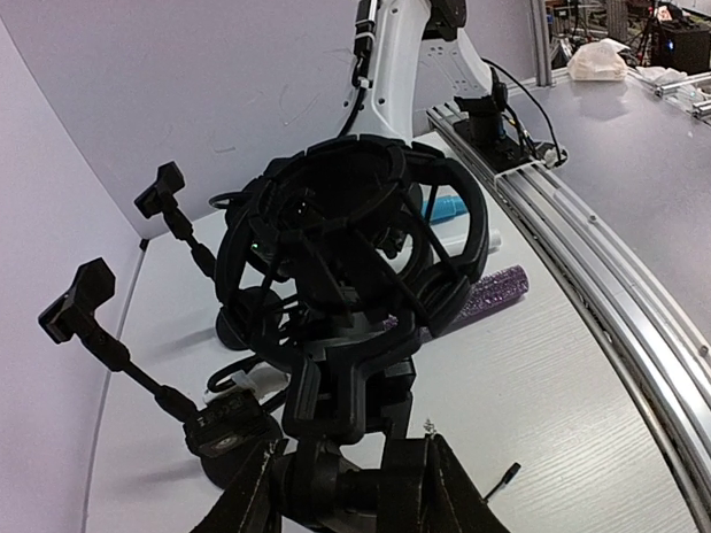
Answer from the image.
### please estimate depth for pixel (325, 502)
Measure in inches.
2.7

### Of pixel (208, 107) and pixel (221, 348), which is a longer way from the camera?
pixel (208, 107)

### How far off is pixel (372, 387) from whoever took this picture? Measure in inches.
8.5

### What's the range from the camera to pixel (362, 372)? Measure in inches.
3.8

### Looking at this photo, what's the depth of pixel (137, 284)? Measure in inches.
28.8

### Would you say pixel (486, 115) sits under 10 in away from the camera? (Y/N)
N

